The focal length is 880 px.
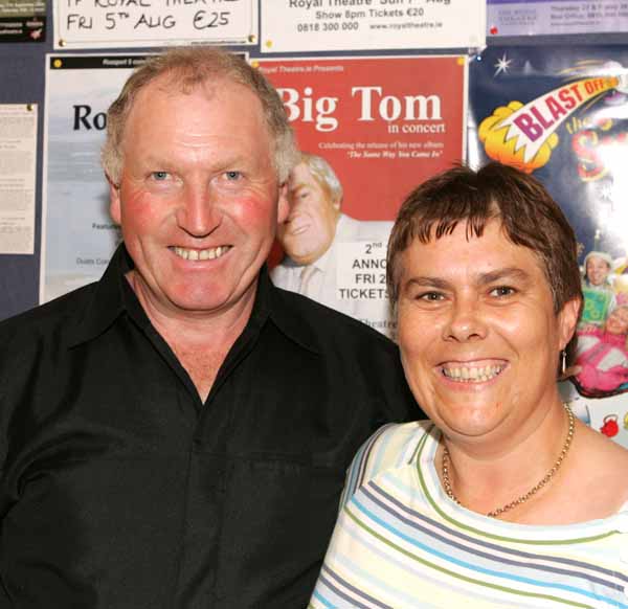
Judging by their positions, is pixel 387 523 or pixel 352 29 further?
pixel 352 29

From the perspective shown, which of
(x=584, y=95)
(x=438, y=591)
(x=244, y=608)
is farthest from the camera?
(x=584, y=95)

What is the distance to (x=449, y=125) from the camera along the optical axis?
253 centimetres

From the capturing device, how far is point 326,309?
7.25 ft

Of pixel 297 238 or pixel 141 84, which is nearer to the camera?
pixel 141 84

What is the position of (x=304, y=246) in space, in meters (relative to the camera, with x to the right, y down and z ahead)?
(-0.03, -0.17, 2.62)

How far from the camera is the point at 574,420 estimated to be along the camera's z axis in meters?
1.59

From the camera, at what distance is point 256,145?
6.20 ft

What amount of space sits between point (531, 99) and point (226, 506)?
4.71 feet

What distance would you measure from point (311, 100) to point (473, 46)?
0.49 m

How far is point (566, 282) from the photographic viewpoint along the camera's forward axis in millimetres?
1538

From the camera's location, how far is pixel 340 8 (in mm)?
2572

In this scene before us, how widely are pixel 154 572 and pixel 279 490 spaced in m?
0.30

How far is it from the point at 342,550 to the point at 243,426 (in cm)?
37

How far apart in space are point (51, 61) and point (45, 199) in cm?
43

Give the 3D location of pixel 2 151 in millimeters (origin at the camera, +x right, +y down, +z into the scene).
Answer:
(-975, -480, 2760)

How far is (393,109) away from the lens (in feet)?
8.42

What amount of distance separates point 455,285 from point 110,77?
161 cm

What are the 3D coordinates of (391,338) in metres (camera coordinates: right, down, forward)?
(0.23, 0.10, 2.56)

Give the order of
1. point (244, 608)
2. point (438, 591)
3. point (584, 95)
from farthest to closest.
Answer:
point (584, 95), point (244, 608), point (438, 591)

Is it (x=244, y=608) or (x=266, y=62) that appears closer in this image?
(x=244, y=608)

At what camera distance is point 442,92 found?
8.30ft

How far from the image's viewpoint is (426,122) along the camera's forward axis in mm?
2547
